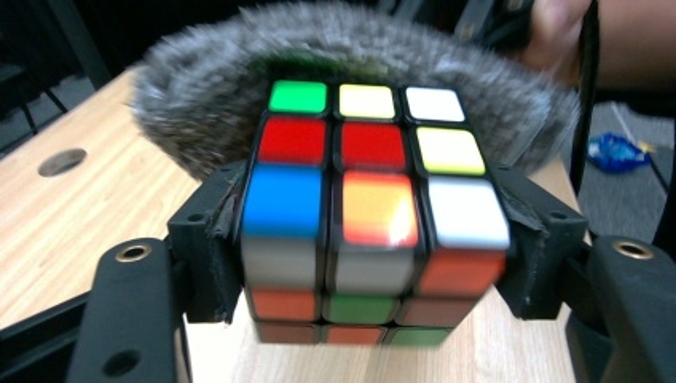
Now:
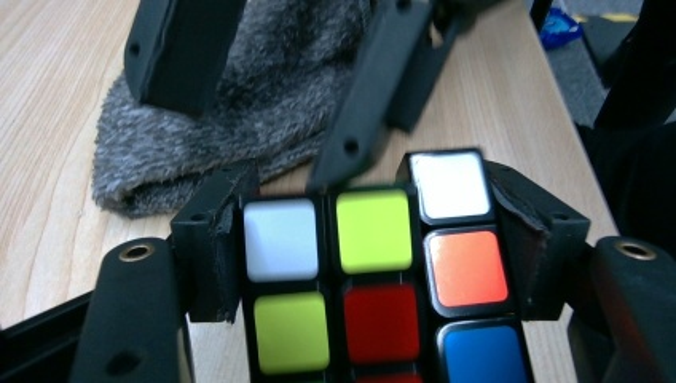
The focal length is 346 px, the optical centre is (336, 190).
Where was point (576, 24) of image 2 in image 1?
[642, 153]
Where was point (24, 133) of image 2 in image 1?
hidden
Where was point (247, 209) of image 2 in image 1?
moved
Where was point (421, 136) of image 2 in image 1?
hidden
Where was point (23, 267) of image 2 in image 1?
hidden
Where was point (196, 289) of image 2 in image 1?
on the gripper
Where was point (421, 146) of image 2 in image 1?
hidden
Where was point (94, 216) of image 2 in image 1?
hidden
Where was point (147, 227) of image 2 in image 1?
hidden
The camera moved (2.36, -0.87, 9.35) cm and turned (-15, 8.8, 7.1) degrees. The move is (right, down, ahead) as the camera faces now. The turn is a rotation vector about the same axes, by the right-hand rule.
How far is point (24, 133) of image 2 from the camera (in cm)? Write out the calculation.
Match in image 1: hidden, so can't triangulate
Depth ≈ 18.5 cm
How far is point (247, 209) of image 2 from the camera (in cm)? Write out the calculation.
Match in image 1: it moved, so can't triangulate
Depth ≈ 6.5 cm
